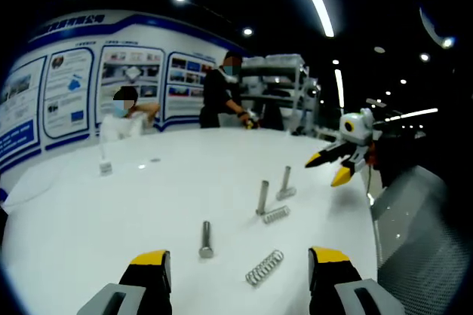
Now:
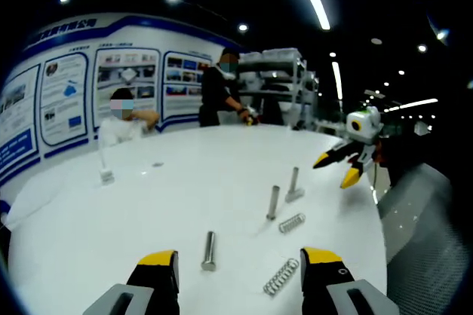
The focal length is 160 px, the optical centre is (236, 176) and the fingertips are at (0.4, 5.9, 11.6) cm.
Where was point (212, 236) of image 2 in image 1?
[207, 226]
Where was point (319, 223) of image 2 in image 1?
[310, 221]
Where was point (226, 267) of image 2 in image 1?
[221, 255]
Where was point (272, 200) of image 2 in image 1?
[262, 196]
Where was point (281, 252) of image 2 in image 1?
[271, 246]
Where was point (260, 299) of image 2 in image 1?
[245, 289]
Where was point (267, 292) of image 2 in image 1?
[249, 282]
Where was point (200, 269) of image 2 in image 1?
[197, 256]
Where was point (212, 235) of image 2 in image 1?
[207, 225]
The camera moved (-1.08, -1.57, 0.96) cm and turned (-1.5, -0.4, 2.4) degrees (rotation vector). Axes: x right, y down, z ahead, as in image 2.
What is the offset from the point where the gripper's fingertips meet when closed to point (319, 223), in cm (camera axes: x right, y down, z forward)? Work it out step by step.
In image 1: (310, 221)
Lens distortion: too large to triangulate
Depth by eye ≈ 23.9 cm
Right of the camera ≈ 14.2 cm
Down from the camera ≈ 8.0 cm
Offset = (right, down, depth) - fingertips = (14.2, 8.0, 23.9) - (0.4, 5.9, 11.6) = (13.8, 2.1, 12.3) cm
Between the fingers? no
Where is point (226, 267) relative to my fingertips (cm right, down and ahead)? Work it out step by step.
In image 1: (221, 255)
Lens distortion: too large to triangulate
Depth by eye ≈ 16.6 cm
Right of the camera ≈ -1.1 cm
Down from the camera ≈ 10.7 cm
Offset = (right, down, depth) - fingertips = (-1.1, 10.7, 16.6) - (0.4, 5.9, 11.6) = (-1.5, 4.8, 5.0) cm
Between the fingers? no
